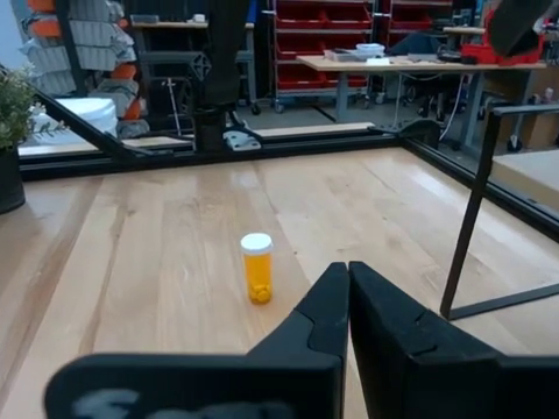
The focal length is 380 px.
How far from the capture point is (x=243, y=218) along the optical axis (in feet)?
1.591

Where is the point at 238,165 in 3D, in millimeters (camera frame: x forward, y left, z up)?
(651, 69, 75)

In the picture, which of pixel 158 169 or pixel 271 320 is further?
pixel 158 169

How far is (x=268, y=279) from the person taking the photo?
335 mm

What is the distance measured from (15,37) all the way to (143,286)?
3756 millimetres

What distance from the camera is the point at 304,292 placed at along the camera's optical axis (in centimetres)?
35.4

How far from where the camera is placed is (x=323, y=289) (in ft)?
0.277

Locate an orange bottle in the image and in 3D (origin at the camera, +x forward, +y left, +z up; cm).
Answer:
(257,268), at (32.5, 1.8, -5.0)

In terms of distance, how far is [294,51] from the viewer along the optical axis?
425.6cm

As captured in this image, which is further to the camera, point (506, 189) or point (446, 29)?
point (446, 29)

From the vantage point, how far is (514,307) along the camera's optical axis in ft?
1.060

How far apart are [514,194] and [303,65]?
4.249 metres

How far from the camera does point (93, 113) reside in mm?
1883

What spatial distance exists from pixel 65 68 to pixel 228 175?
2212mm

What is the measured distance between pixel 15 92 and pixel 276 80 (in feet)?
13.686

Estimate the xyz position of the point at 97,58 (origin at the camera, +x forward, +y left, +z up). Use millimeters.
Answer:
(2371, 1099, 916)

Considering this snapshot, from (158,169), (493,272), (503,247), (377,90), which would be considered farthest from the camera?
(377,90)

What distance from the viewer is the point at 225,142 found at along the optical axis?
67.4cm
